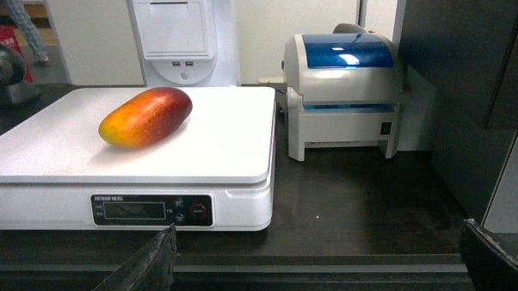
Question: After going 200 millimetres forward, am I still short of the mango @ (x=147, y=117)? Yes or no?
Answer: yes

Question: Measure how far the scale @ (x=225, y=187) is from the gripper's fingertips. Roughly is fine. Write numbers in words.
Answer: two hundred seventy-nine millimetres

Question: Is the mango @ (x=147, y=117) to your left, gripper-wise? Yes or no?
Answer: yes

